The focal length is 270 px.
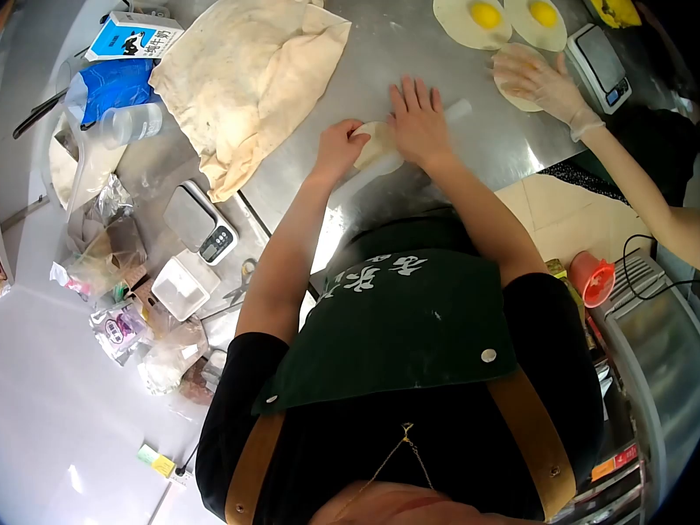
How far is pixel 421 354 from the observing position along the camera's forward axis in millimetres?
188

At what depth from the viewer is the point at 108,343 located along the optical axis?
1.853ft

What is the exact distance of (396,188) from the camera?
19.44 inches

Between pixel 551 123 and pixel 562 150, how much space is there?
61 mm

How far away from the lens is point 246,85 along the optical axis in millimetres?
393

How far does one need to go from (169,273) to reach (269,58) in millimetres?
675

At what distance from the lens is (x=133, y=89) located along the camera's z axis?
0.35 metres

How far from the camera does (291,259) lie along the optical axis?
35.1 cm

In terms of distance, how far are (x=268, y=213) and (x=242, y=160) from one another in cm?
13.2

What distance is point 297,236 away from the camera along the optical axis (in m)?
0.36

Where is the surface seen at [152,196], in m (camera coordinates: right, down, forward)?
(-0.537, -0.185, 0.575)

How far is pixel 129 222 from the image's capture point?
2.017ft

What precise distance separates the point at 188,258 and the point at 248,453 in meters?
0.56

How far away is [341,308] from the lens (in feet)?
0.88

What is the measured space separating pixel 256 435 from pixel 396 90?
1.648ft

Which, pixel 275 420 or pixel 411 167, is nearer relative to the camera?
pixel 275 420

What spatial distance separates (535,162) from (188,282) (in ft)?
3.14

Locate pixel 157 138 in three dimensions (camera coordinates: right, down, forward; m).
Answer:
(-0.456, -0.306, 0.474)

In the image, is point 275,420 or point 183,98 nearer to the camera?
point 275,420

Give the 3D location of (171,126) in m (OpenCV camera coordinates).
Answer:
(-0.397, -0.317, 0.454)
